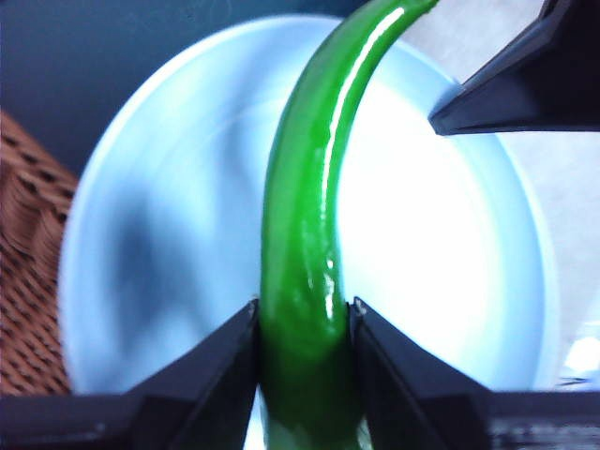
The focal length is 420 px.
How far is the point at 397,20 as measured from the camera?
0.439 feet

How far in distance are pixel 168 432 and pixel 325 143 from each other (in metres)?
0.081

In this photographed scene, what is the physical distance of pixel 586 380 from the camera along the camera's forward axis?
29.9cm

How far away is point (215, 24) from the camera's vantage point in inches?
11.01

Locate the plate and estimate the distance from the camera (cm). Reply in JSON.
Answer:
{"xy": [170, 235], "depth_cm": 19.5}

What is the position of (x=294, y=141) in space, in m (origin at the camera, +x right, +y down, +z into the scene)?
(-0.003, -0.024, 0.120)

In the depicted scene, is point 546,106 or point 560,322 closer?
point 546,106

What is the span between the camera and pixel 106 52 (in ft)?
0.840

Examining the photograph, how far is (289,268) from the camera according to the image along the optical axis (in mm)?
114

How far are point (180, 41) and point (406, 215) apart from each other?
0.179 meters

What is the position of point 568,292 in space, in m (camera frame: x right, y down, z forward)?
(0.192, 0.049, 0.314)

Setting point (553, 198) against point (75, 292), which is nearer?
point (75, 292)

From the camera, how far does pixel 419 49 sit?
328 mm

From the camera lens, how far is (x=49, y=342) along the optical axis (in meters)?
0.214

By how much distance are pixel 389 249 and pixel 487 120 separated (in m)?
0.082

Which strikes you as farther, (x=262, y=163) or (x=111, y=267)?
(x=262, y=163)

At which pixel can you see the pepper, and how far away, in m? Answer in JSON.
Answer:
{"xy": [314, 216], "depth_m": 0.115}

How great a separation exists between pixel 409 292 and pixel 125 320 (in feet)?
0.446

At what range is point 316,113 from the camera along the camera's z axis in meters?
0.121
